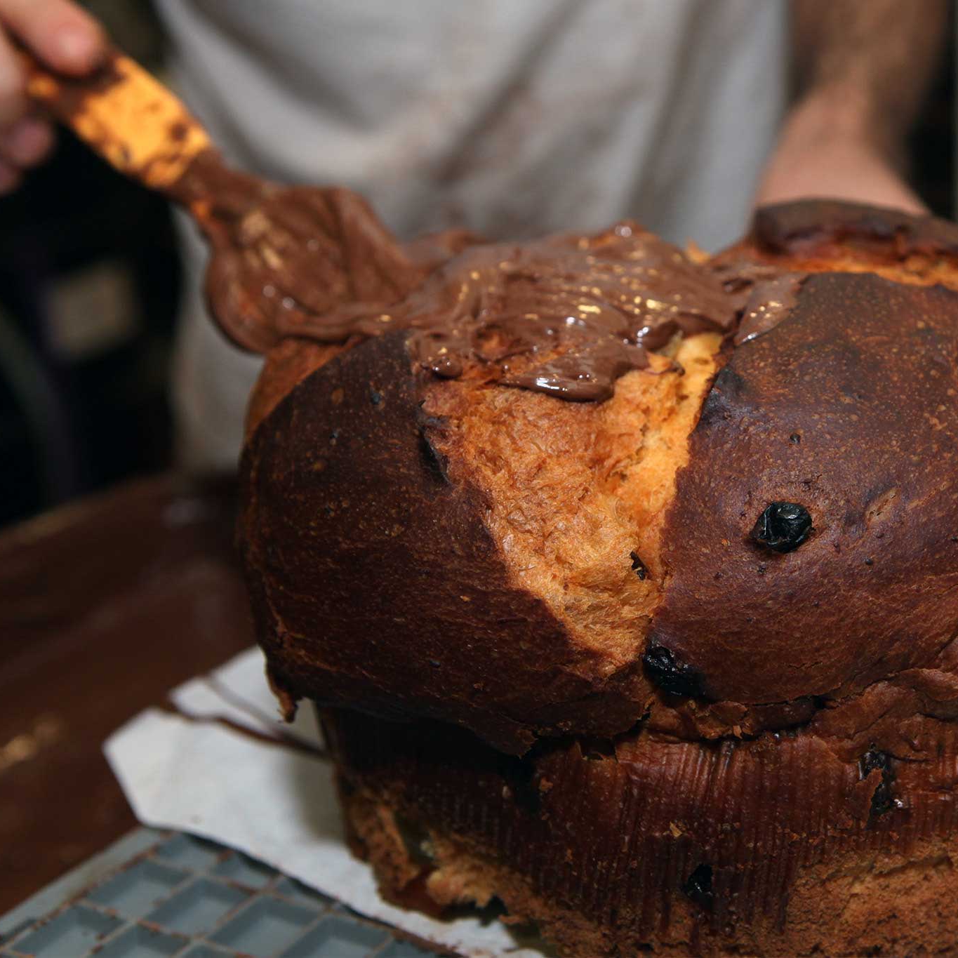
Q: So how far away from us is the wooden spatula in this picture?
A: 54.2 cm.
